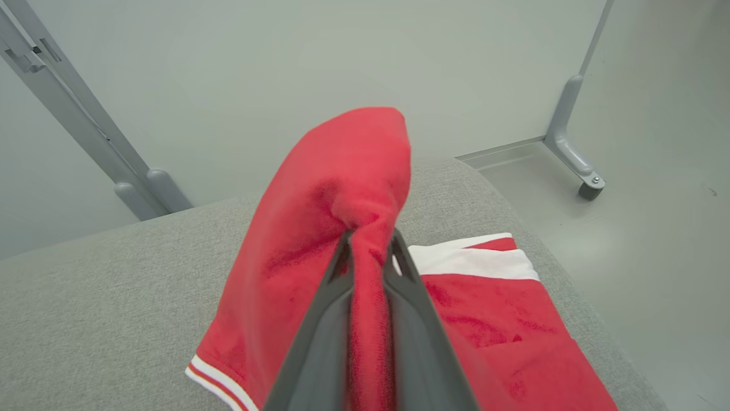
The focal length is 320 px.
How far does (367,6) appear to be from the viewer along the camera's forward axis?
1.761 feet

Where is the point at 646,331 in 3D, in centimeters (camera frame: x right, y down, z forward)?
(53.0, 23.7, 58.6)

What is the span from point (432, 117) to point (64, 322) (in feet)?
2.273

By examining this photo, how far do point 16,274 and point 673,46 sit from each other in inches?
89.97

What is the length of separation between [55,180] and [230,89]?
1.295 feet

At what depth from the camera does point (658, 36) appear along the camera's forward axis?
1517 mm

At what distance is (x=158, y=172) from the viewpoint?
646mm

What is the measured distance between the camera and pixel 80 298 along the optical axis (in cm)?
28.4

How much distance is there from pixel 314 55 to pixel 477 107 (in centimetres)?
39.1

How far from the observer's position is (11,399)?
220mm

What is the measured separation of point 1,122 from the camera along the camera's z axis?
493 mm

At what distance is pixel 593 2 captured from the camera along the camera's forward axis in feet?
2.053

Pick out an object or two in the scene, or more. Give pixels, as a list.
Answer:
- folded red-and-white cloth (500, 314)

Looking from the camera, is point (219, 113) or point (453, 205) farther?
point (219, 113)

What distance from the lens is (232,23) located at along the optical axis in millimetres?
505

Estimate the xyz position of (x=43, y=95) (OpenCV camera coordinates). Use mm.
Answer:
(-531, -182, 489)

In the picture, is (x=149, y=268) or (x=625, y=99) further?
(x=625, y=99)
